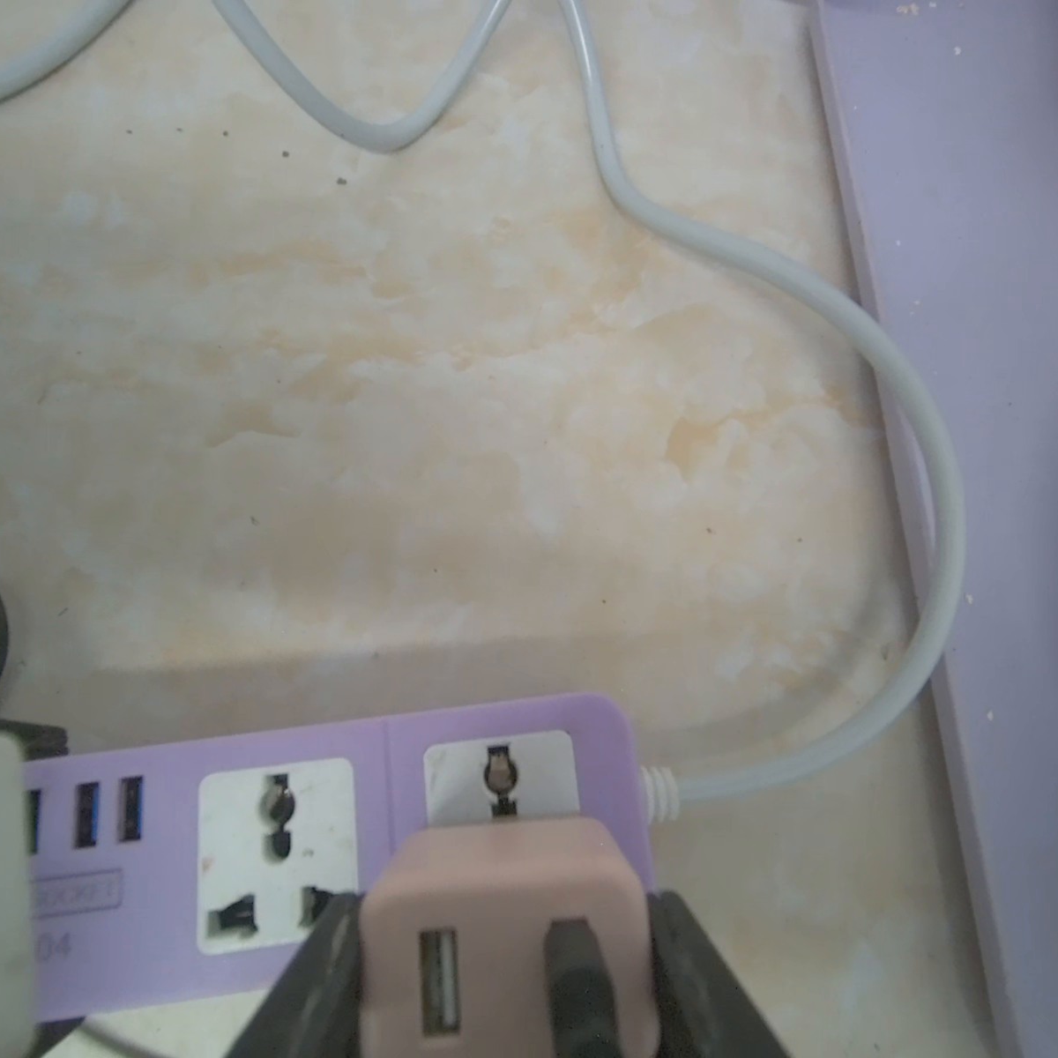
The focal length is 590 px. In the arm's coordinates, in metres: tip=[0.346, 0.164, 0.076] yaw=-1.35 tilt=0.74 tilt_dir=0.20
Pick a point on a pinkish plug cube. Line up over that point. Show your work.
Pinkish plug cube: pixel (502, 906)
Spot straight below the gripper: (509, 883)
Gap right in the picture ≈ -0.001 m
Gap up in the picture ≈ 0.000 m
Picture right, in the arm's axes = (cos(yaw), sin(yaw)) = (cos(-1.35), sin(-1.35)) = (0.219, -0.976)
Picture up, in the arm's axes = (-sin(yaw), cos(yaw)) = (0.976, 0.219)
Move = gap right · picture right + gap up · picture up = -0.001 · (0.219, -0.976) + 0.000 · (0.976, 0.219) = (0.000, 0.001) m
Target = tip + move = (0.346, 0.164) + (0.000, 0.001) = (0.346, 0.165) m
Length of the move = √(0.000² + 0.001²) = 0.001 m
Lined up before moving (within 0.02 m)? 0.001 < 0.02, so yes
